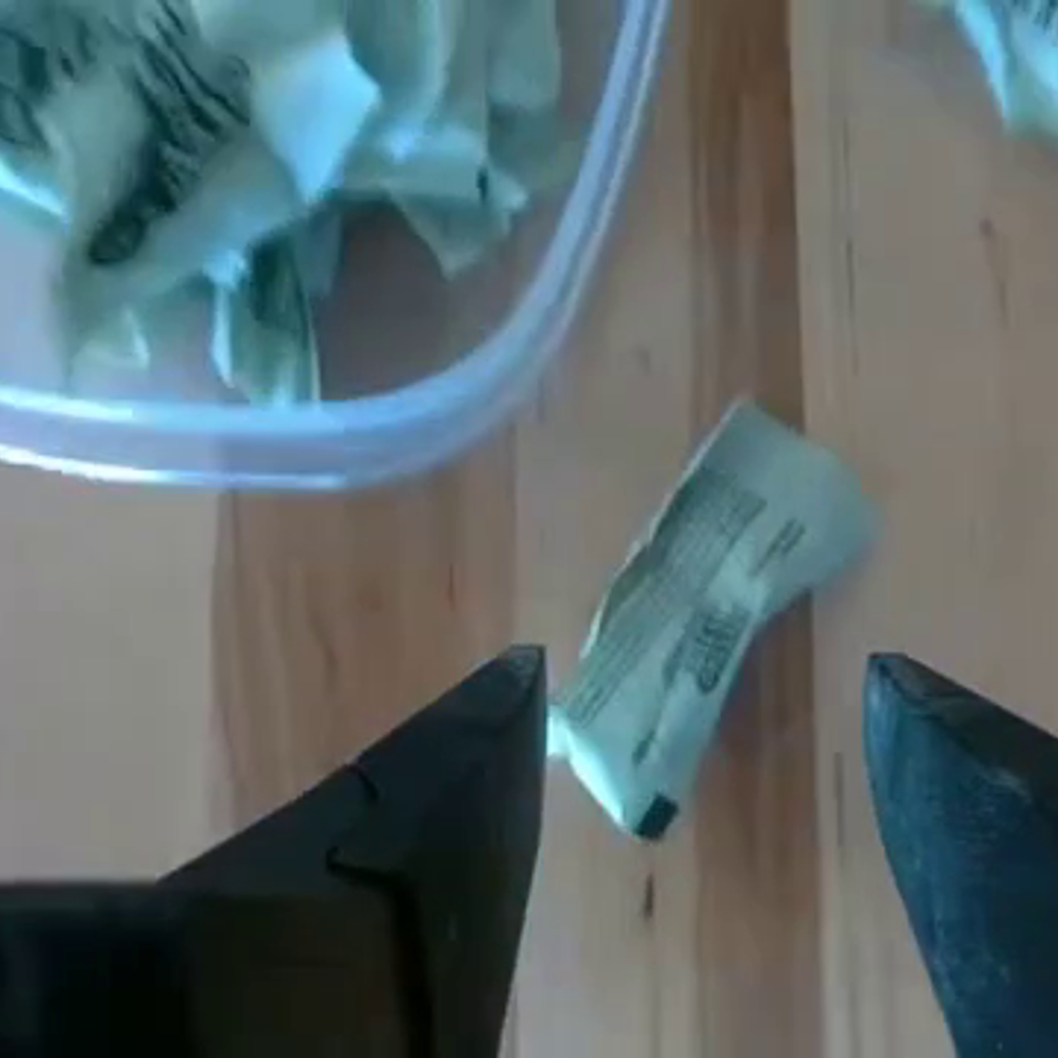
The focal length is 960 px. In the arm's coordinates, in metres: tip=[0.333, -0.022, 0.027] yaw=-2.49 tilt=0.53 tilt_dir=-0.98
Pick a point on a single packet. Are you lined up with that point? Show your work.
Single packet: pixel (700, 612)
Going straight down, the gripper lands at: (701, 706)
Offset right in the image: about 0.001 m
Offset up in the image: about 0.013 m
Image right, in the arm's axes = (cos(yaw), sin(yaw)) = (cos(-2.49), sin(-2.49)) = (-0.795, -0.606)
Image up, in the arm's axes = (-sin(yaw), cos(yaw)) = (0.606, -0.795)
Move = offset right * image right + offset up * image up = 0.001 * (-0.795, -0.606) + 0.013 * (0.606, -0.795) = (0.007, -0.011) m
Target = tip + move = (0.333, -0.022) + (0.007, -0.011) = (0.340, -0.033) m
Distance to move = sqrt(0.007^2 + (-0.011)^2) = 0.013 m
Lined up (within 0.02 m)? 0.013 < 0.02, so yes
